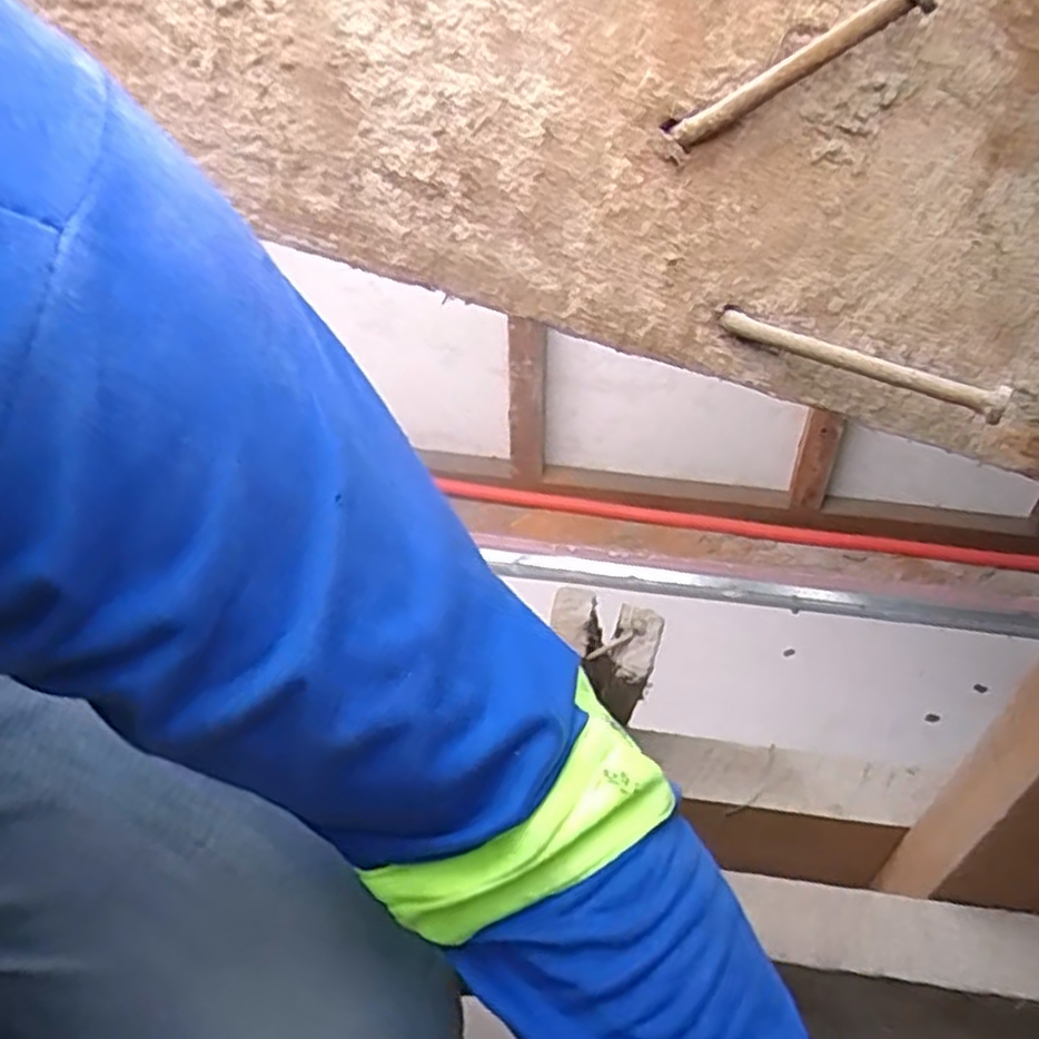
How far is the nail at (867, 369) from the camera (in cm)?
21.2
